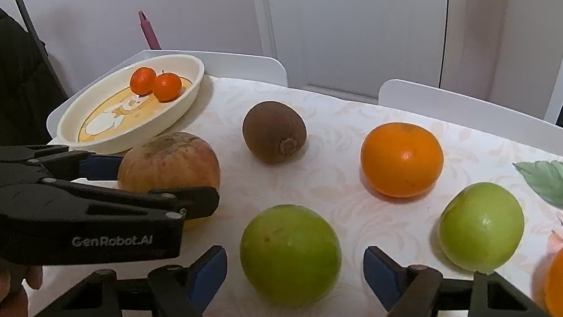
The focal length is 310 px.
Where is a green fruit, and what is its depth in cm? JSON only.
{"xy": [289, 248], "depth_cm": 14.1}
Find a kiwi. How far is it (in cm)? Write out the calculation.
Location: (273, 131)
Endpoints: (252, 152), (294, 110)
Size in the image = sqrt((294 - 252)^2 + (152 - 110)^2) = 59 px
Real size: about 4.8 cm
Depth = focal length * real size / size in the image = 310 * 4.8 / 59 = 25.2 cm
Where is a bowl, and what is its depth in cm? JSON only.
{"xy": [108, 119], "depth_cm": 34.8}
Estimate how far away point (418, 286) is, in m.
0.08
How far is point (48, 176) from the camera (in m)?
0.12
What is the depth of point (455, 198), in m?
0.17
